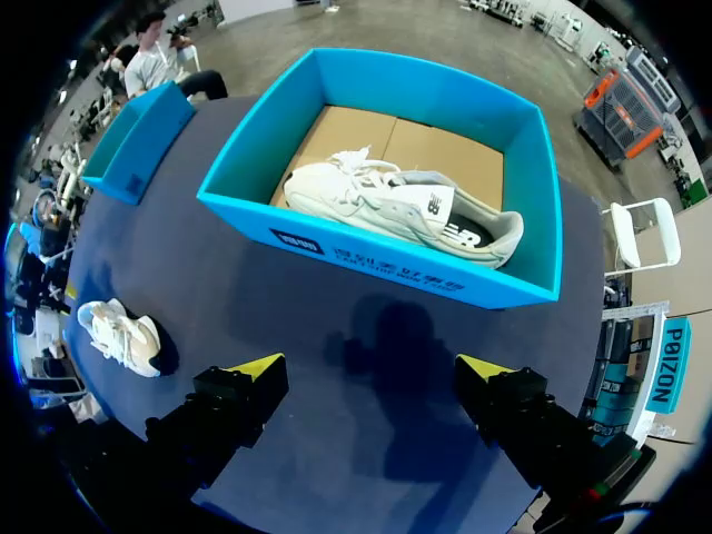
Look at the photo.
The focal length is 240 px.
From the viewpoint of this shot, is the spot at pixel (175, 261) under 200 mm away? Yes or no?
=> no
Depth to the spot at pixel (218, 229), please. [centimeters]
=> roughly 32 cm
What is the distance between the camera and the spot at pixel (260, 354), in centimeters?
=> roughly 29 cm
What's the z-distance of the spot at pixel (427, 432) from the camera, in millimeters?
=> roughly 272 mm
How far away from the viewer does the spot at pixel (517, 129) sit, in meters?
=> roughly 0.28 m
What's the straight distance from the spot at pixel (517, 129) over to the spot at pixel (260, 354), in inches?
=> roughly 21 in
